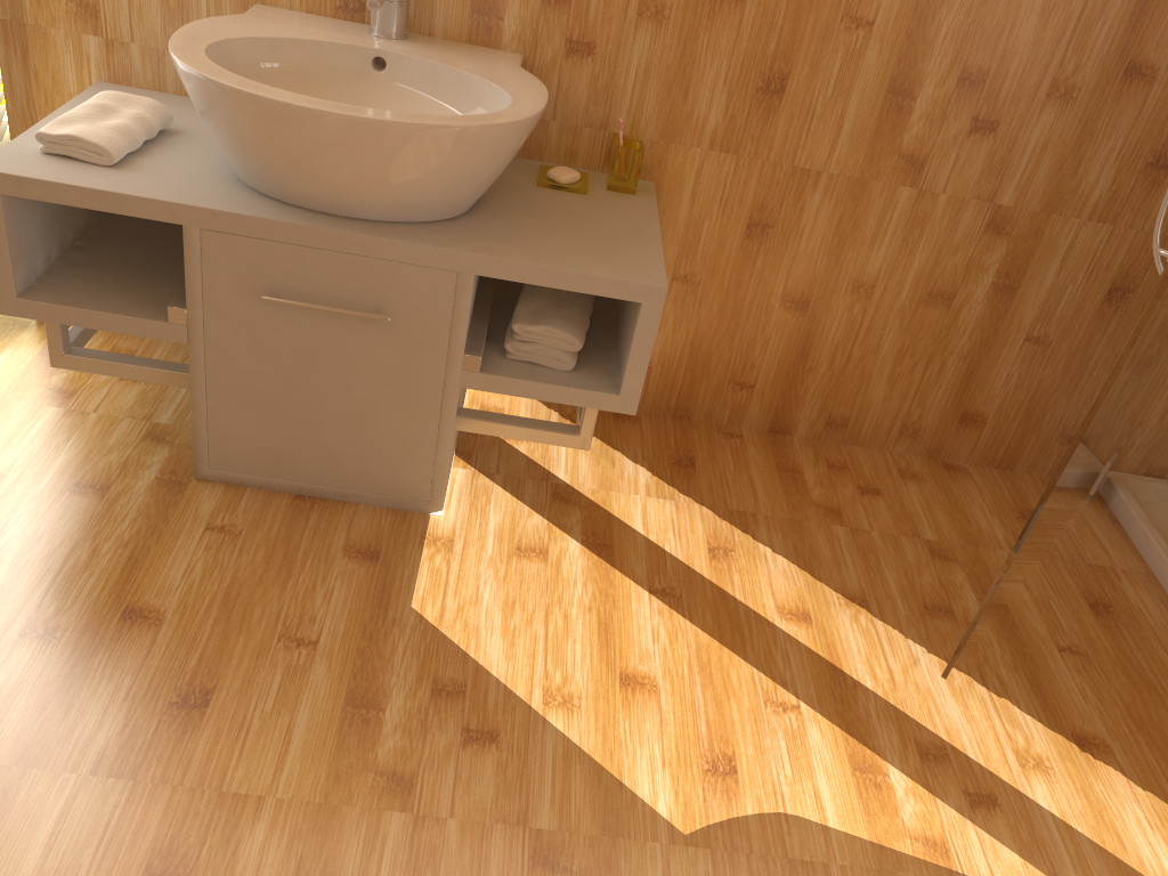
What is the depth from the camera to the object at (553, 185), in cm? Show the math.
Edge pixels: (538, 174), (588, 183)
True size across the line of sight ≈ 10.2 cm
Size in pixels = √((588 - 538)² + (183 - 174)²) = 51 px
Focal length ≈ 1010 px
Depth = focal length × true size / size in pixels = 1010 × 10.2 / 51 = 202.0 cm
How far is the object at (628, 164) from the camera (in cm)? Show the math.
Edge pixels: (629, 137), (620, 192)
True size across the line of sight ≈ 11.1 cm
Size in pixels = √((629 - 620)² + (192 - 137)²) = 56 px
Depth = focal length × true size / size in pixels = 1010 × 11.1 / 56 = 200.2 cm
